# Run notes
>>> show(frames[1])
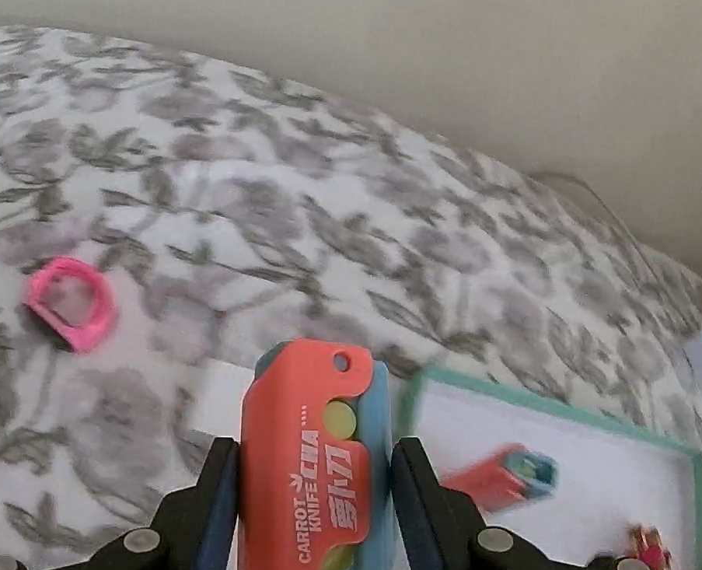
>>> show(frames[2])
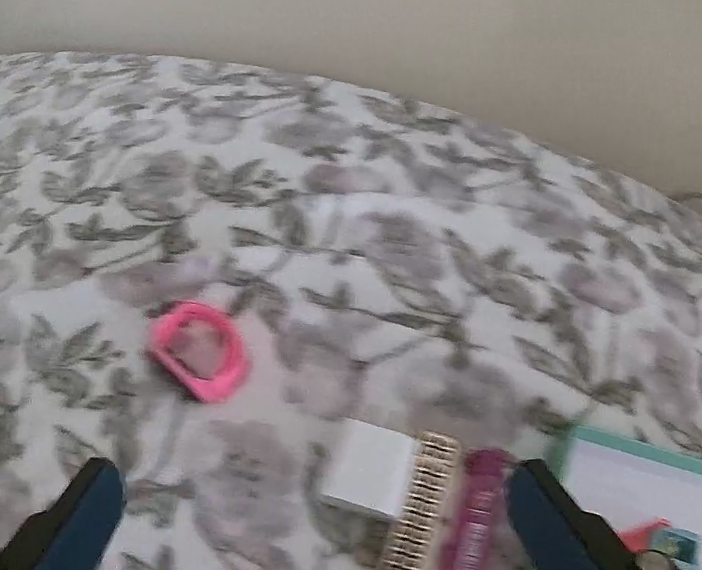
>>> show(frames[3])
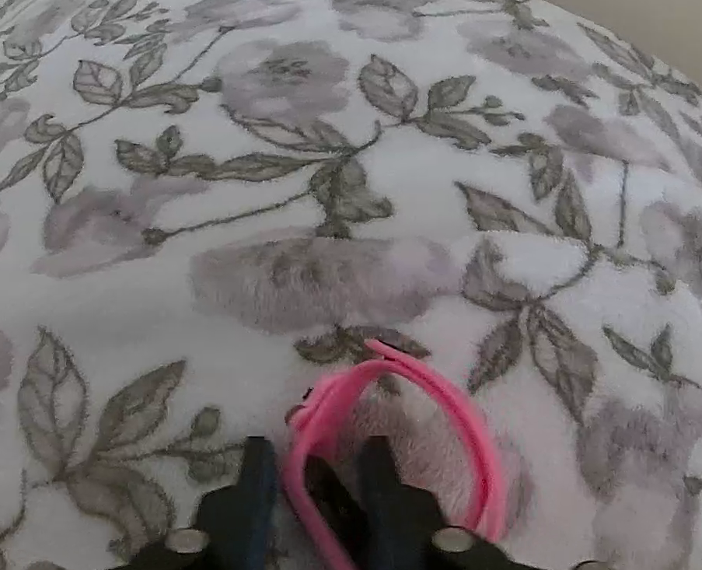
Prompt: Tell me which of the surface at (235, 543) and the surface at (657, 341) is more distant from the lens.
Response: The surface at (657, 341), by depth.

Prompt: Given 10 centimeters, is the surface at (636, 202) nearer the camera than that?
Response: no

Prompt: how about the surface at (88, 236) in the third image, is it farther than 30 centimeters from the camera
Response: no

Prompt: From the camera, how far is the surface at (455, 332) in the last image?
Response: I'd estimate 14.4 centimeters.

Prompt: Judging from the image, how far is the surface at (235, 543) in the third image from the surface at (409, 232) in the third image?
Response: I'd say 11.6 centimeters.

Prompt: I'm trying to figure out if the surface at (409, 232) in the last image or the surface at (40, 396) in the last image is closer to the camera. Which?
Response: The surface at (40, 396) in the last image.

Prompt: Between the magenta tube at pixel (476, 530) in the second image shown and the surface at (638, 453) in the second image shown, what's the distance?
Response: Straight line: 11.0 centimeters.

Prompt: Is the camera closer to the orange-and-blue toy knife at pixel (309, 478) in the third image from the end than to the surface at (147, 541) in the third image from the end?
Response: no

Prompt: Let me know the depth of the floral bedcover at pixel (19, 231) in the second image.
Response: 33.4 centimeters or so.

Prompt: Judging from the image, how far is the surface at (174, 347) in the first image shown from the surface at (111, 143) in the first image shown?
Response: The distance is about 19.9 centimeters.

